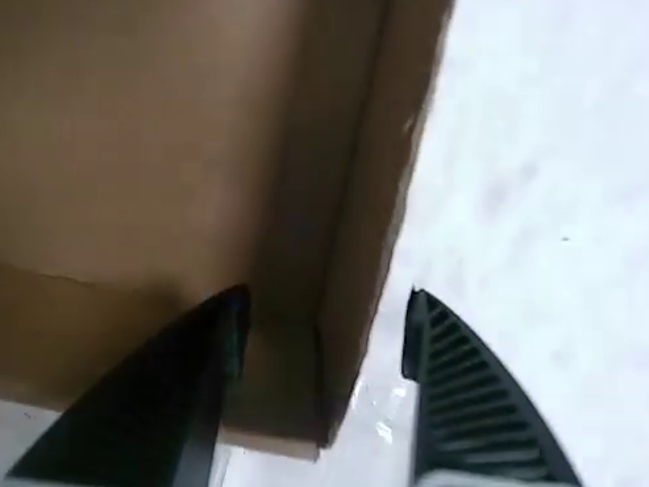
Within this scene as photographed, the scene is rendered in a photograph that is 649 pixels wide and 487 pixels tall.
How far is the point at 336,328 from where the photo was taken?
144mm

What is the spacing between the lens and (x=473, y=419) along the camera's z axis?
98mm

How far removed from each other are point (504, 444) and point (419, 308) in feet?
0.129

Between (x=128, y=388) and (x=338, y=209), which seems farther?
(x=338, y=209)

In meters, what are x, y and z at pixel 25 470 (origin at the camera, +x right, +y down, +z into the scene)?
(-0.040, 0.030, 0.078)

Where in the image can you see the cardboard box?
(373,167)

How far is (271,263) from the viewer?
0.166 metres

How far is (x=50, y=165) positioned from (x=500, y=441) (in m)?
0.131

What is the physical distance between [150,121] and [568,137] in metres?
0.106

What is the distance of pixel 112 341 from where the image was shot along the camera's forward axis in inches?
5.37

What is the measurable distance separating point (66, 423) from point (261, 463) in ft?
0.315

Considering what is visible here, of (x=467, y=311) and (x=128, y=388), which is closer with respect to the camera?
(x=128, y=388)

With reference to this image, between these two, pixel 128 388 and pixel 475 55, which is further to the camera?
pixel 475 55

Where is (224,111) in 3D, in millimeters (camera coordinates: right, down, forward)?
(-26, -35, 156)

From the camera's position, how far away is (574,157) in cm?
15.3

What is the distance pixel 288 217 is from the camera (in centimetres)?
16.3

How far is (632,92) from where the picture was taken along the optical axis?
0.149 meters

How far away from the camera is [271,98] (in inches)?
6.11
